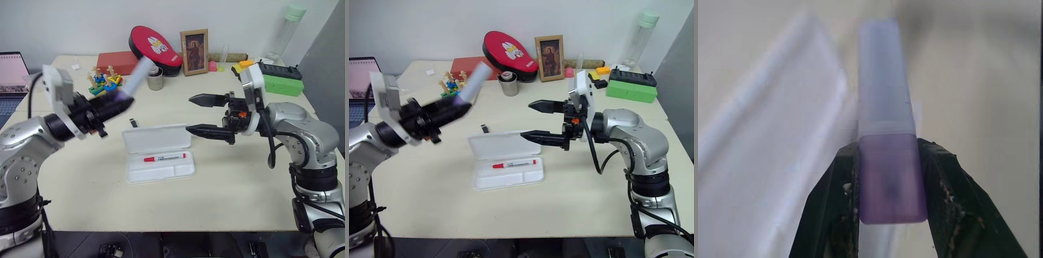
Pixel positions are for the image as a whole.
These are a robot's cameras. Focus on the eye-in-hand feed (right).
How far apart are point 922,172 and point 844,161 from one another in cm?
3.2

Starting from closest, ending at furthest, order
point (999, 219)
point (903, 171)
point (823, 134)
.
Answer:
point (999, 219), point (903, 171), point (823, 134)

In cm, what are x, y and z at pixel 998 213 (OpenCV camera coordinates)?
(3.6, 2.4, 5.9)

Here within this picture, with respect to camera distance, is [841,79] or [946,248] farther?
[841,79]

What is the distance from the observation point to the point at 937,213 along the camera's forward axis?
7.2 centimetres

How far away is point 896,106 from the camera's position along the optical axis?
0.335 feet

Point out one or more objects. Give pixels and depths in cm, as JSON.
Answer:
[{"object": "lilac highlighter", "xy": [886, 145], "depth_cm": 9.0}]

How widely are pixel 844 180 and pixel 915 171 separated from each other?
0.030 m

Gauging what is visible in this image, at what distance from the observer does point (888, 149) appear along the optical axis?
0.088 m

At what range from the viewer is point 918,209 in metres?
0.078

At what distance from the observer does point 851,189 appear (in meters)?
0.066

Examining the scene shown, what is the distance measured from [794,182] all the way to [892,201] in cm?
14.9

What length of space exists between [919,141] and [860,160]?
28mm

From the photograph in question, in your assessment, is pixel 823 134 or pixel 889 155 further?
pixel 823 134

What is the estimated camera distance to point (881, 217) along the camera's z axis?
7.9cm

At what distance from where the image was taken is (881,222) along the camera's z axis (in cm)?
7.9

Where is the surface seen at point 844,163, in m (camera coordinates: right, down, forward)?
(-0.010, 0.012, 0.078)

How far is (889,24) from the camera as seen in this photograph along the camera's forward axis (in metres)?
0.132
